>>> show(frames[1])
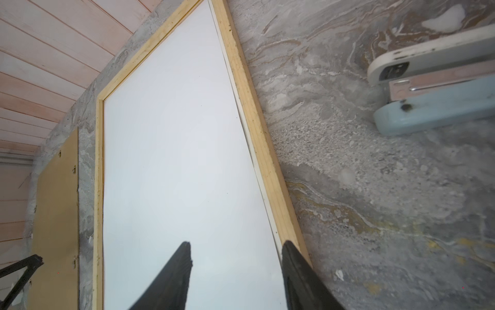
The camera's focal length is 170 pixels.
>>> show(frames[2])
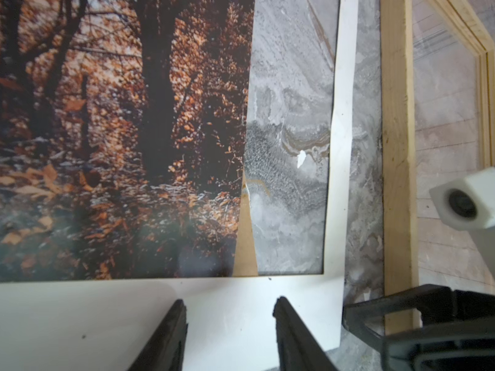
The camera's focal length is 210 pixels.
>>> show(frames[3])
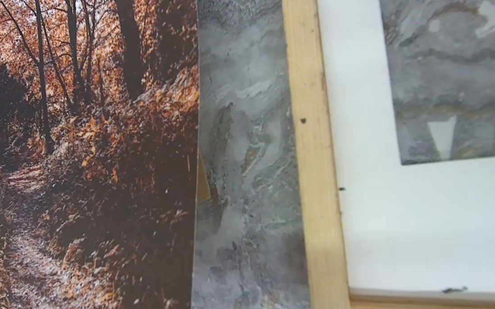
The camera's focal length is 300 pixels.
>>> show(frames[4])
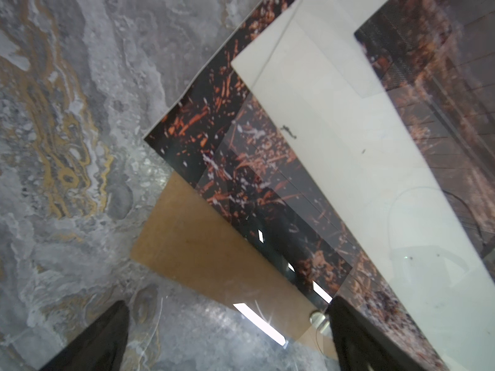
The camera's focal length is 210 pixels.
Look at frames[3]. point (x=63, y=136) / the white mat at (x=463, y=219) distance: 20 centimeters.
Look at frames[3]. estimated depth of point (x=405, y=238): 14 centimeters.
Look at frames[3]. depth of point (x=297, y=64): 14 centimeters.
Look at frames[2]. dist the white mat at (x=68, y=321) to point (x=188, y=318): 5 centimeters.
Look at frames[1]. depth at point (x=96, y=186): 33 centimeters.
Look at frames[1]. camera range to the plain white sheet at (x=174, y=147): 24 centimeters.
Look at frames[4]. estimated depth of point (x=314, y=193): 11 centimeters.
